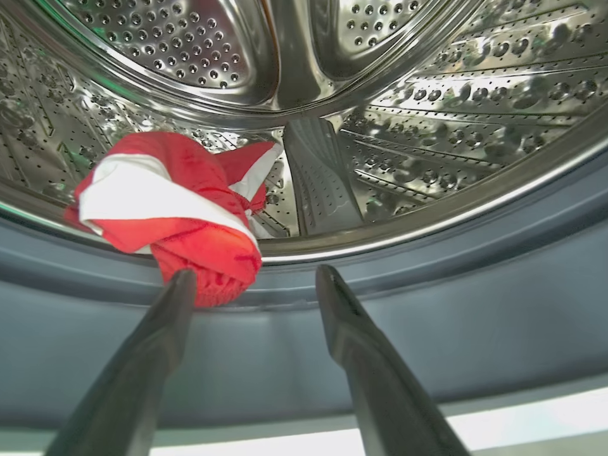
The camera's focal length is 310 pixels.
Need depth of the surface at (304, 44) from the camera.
335 mm

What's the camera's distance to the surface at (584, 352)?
110 mm

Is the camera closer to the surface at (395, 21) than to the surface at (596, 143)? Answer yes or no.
no

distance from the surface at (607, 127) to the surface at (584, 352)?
81 mm

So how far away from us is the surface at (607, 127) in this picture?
123 mm

